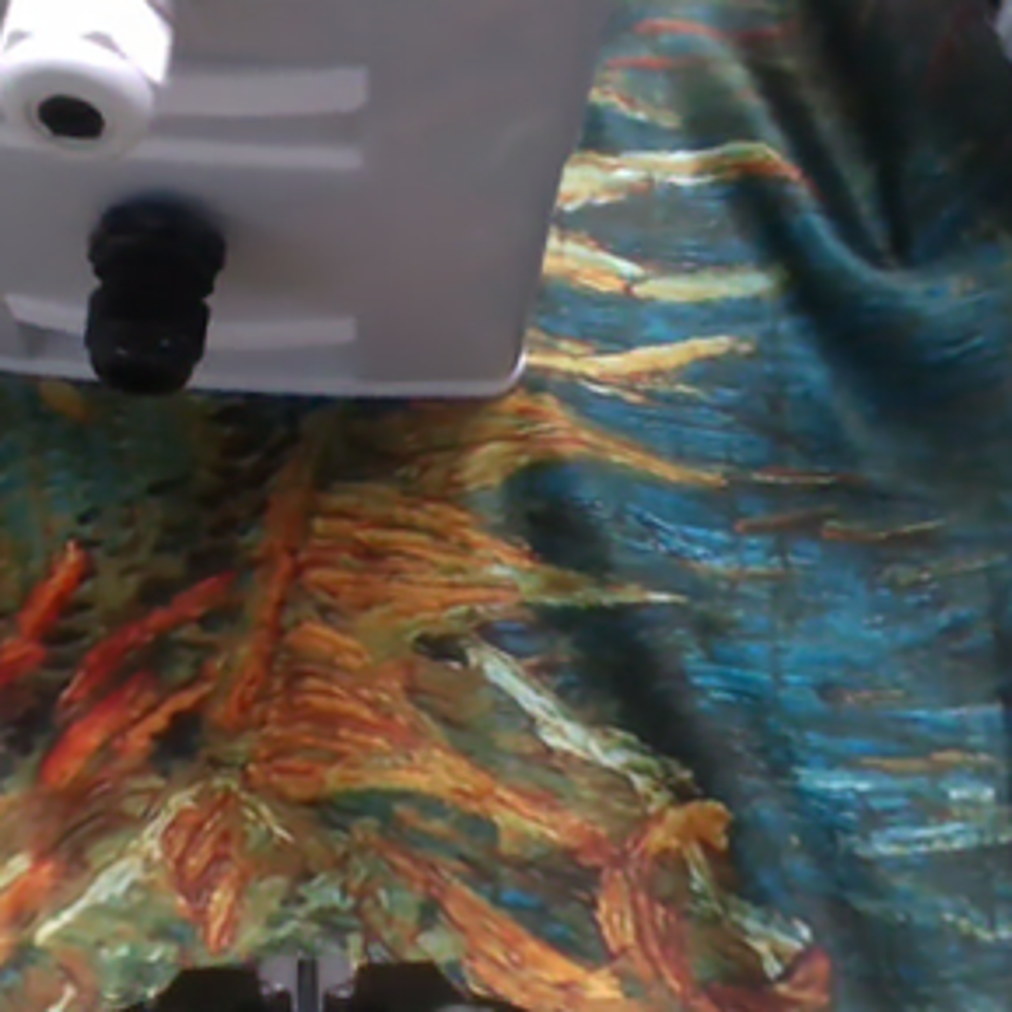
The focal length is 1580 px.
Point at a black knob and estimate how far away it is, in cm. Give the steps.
Pixel: (152, 285)
Edge pixels: (149, 394), (158, 195)
Size in pixels = √((158 − 149)² + (394 − 195)²) = 199 px
Real size ≈ 4.1 cm
Distance from the camera = focal length × real size / size in pixels = 1580 × 4.1 / 199 = 32.6 cm
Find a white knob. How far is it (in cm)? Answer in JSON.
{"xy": [82, 36], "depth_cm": 24.3}
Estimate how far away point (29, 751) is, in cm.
36.7
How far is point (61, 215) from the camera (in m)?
0.339
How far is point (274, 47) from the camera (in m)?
0.281
